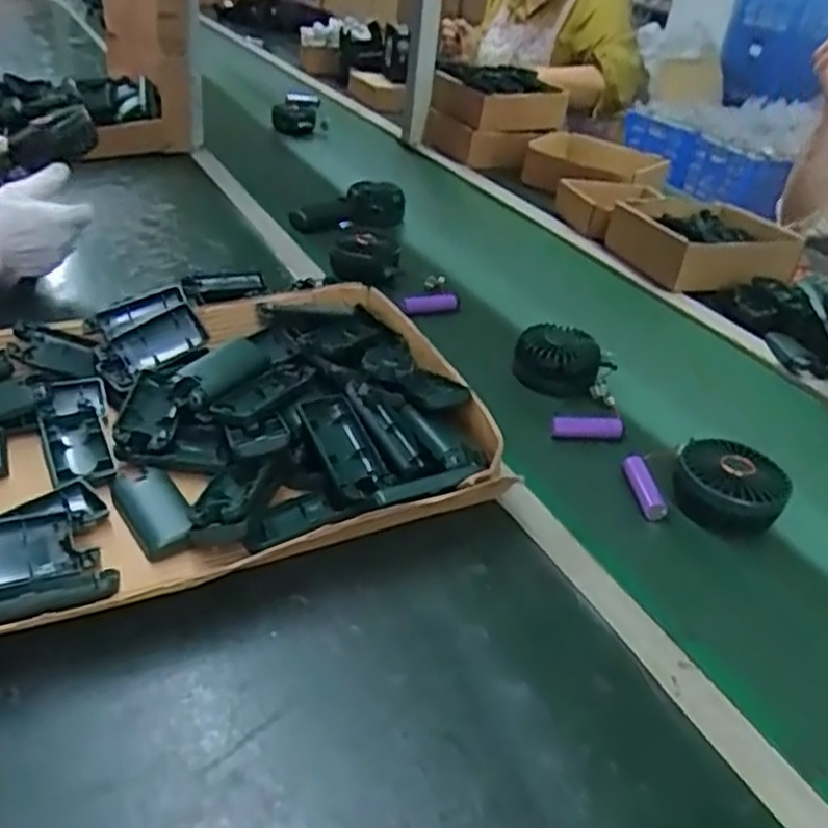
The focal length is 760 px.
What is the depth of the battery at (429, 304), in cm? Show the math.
Endpoints: (401, 307), (458, 301)
Real size ≈ 6.9 cm
Apparent size = √((458 - 401)² + (307 - 301)²) = 57 px
Depth = focal length · real size / apparent size = 760 · 6.9 / 57 = 92.0 cm
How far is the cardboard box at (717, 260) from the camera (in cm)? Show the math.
Endpoints: (605, 232), (796, 265)
Real size ≈ 27.4 cm
Apparent size = √((796 - 605)² + (265 - 232)²) = 194 px
Depth = focal length · real size / apparent size = 760 · 27.4 / 194 = 107.3 cm
